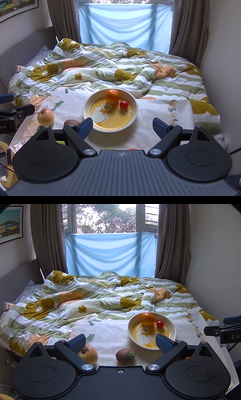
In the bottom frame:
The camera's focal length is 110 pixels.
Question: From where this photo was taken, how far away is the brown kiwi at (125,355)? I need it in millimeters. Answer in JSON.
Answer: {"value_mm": 318}

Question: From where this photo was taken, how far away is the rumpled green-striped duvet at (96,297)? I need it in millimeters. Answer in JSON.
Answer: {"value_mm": 964}

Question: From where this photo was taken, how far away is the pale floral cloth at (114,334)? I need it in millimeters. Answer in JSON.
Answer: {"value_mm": 437}

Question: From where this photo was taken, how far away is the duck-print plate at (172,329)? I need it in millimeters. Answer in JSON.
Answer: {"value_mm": 415}

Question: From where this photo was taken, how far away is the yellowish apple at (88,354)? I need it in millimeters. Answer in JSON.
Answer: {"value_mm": 294}

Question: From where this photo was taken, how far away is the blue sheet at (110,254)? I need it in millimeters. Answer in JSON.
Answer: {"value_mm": 1422}

